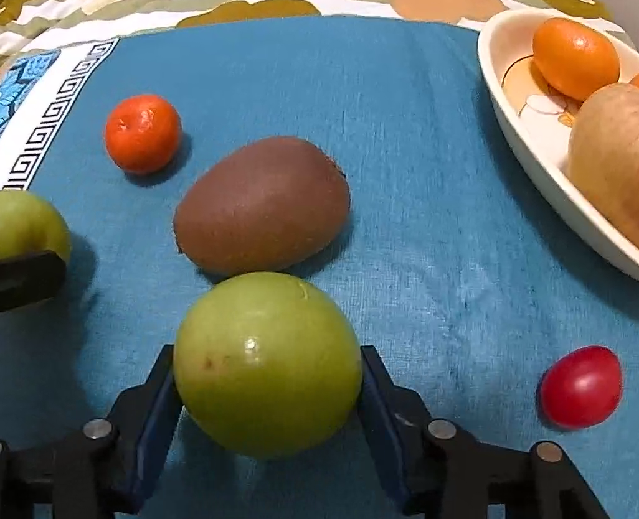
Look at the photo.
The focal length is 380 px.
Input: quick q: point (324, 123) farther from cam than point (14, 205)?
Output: yes
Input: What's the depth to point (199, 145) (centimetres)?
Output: around 17.7 cm
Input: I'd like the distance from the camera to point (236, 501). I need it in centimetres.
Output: around 11.0 cm
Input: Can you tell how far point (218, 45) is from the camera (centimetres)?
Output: around 21.9 cm
